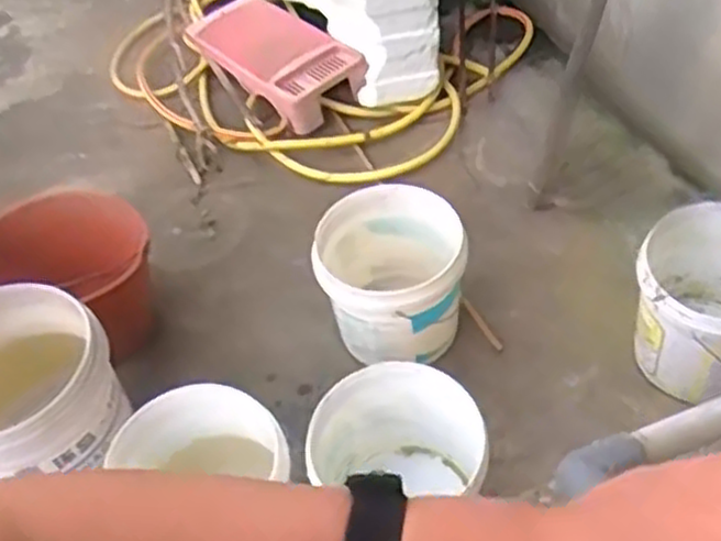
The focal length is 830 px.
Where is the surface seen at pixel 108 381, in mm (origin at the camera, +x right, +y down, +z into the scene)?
(-409, 179, 1369)

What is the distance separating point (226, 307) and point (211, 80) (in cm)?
73.2

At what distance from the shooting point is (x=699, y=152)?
5.761 feet

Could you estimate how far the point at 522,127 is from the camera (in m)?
2.07

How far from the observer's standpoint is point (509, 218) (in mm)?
1827

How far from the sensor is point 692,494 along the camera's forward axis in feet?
1.03

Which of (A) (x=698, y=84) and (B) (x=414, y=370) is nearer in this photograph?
(B) (x=414, y=370)

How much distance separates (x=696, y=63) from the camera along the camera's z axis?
1.70 meters

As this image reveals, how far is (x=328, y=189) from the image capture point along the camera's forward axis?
1.93 metres

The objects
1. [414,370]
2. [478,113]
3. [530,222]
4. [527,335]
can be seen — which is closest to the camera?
[414,370]

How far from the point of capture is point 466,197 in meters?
1.86

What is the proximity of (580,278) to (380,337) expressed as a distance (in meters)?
0.48

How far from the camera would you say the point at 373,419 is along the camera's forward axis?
1347 mm

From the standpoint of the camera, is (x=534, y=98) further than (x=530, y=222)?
Yes

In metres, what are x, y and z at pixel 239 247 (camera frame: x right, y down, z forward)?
(-0.277, -0.051, 1.914)

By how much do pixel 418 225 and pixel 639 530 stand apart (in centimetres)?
135.4

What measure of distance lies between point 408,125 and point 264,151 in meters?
0.36

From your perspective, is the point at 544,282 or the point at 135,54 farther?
the point at 135,54

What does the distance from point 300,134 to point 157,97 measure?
421 mm

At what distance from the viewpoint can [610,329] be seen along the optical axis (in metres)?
1.61

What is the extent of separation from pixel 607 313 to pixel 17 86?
2.02m

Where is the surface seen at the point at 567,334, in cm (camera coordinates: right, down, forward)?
(40.8, 12.7, 162.8)

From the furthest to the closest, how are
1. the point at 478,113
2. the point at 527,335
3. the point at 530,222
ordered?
the point at 478,113
the point at 530,222
the point at 527,335
